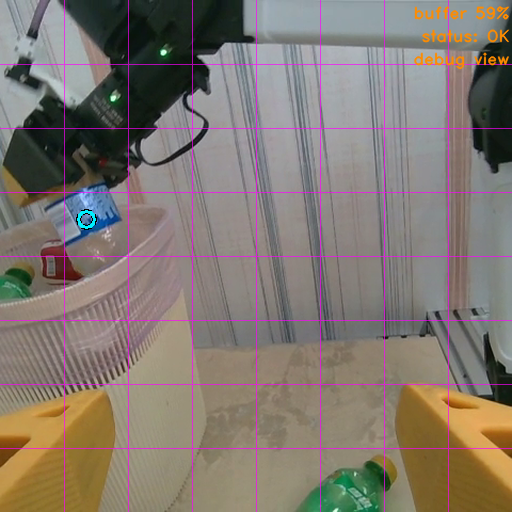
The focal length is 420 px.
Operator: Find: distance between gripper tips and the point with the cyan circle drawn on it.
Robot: 32.6 centimeters.
